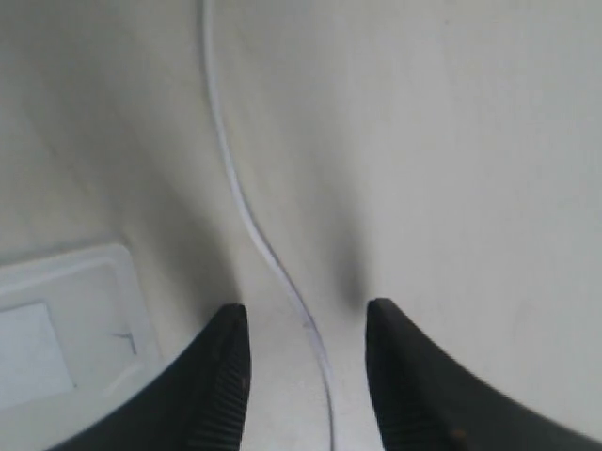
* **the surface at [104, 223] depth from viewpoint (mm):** 114
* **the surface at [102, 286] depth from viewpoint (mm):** 117
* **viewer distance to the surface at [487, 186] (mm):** 132
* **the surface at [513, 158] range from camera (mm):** 132
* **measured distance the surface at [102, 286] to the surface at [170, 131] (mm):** 42
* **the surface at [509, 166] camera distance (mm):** 132
